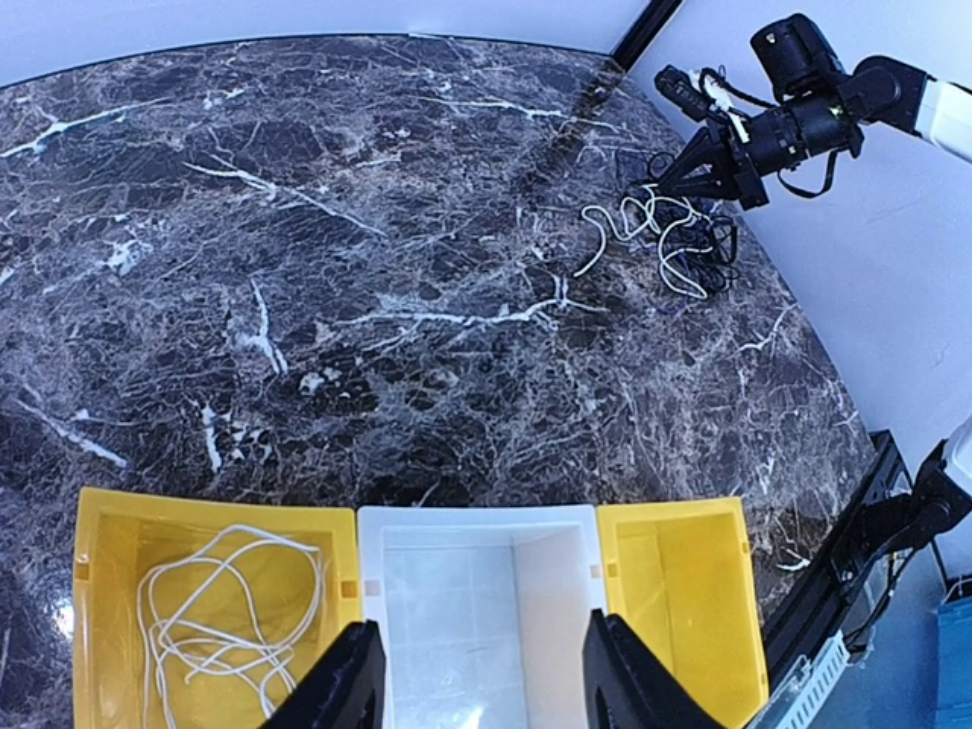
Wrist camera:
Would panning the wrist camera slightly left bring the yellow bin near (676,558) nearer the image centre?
No

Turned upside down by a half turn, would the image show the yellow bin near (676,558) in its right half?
No

